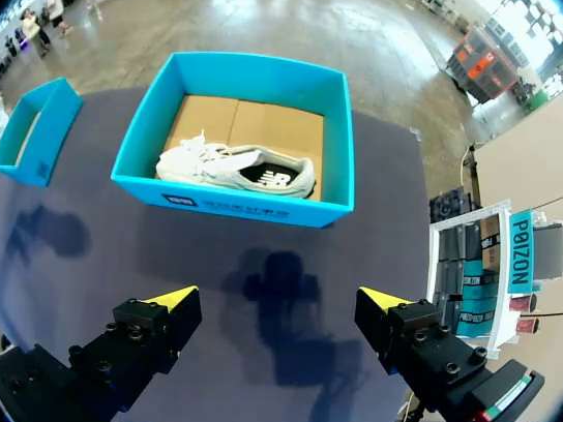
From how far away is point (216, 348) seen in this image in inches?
13.62

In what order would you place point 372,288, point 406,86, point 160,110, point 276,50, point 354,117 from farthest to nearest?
point 406,86 → point 276,50 → point 354,117 → point 372,288 → point 160,110

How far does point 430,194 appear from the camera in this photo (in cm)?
148.1

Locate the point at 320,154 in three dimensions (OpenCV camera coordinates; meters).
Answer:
(0.087, -0.126, 0.470)

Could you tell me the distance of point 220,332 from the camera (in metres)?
0.35

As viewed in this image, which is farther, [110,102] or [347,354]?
[110,102]

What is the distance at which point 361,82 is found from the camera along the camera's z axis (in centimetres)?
166.6

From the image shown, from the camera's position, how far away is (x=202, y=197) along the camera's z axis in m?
0.31

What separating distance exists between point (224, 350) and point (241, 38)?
2344 millimetres

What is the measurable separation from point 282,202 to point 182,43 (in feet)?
7.41

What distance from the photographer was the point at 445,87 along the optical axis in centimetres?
206.2

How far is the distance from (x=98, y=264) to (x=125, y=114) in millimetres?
387

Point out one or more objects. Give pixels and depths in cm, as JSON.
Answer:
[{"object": "counter", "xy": [275, 299], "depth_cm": 38.7}]

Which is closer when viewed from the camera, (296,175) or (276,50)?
(296,175)

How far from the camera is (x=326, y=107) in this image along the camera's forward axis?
46.2 cm

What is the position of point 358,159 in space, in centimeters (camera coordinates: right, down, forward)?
(18.4, -12.2, 48.9)

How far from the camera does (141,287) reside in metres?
0.35

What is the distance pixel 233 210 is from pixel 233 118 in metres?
0.23
